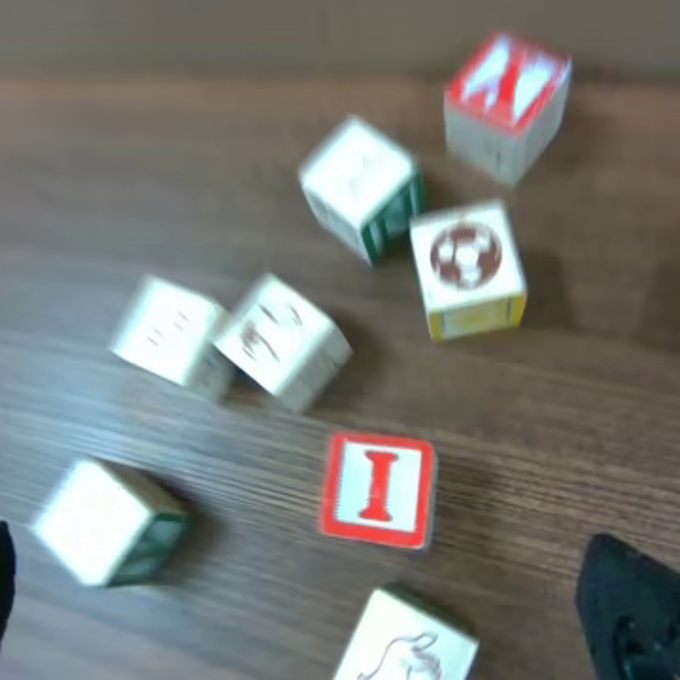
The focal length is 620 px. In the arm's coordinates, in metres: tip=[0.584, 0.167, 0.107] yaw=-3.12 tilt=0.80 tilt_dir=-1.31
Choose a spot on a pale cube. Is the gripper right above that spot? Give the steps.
Pale cube: at (463, 246)
Going straight down, the gripper lands at: (381, 560)
Offset right in the picture ≈ 0.034 m
Offset up in the picture ≈ 0.095 m
Picture right, in the arm's axes = (cos(yaw), sin(yaw)) = (cos(-3.12), sin(-3.12)) = (-1.000, -0.022)
Picture up, in the arm's axes = (-sin(yaw), cos(yaw)) = (0.022, -1.000)
Move = offset right * picture right + offset up * picture up = 0.034 * (-1.000, -0.022) + 0.095 * (0.022, -1.000) = (-0.032, -0.096) m
New position = tip + move = (0.584, 0.167) + (-0.032, -0.096) = (0.552, 0.071) m
Distance to move = sqrt((-0.032)^2 + (-0.096)^2) = 0.101 m
Lined up (within 0.02 m)? 0.101 >= 0.02, so no
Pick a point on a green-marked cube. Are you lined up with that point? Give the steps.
Green-marked cube: at (110, 522)
Going straight down, the gripper lands at: (381, 560)
Offset right in the picture ≈ -0.084 m
Offset up in the picture ≈ 0.012 m
Picture right, in the arm's axes = (cos(yaw), sin(yaw)) = (cos(-3.12), sin(-3.12)) = (-1.000, -0.022)
Picture up, in the arm's axes = (-sin(yaw), cos(yaw)) = (0.022, -1.000)
Move = offset right * picture right + offset up * picture up = -0.084 * (-1.000, -0.022) + 0.012 * (0.022, -1.000) = (0.084, -0.010) m
New position = tip + move = (0.584, 0.167) + (0.084, -0.010) = (0.668, 0.157) m
Distance to move = sqrt(0.084^2 + (-0.010)^2) = 0.085 m
Lined up (within 0.02 m)? 0.085 >= 0.02, so no
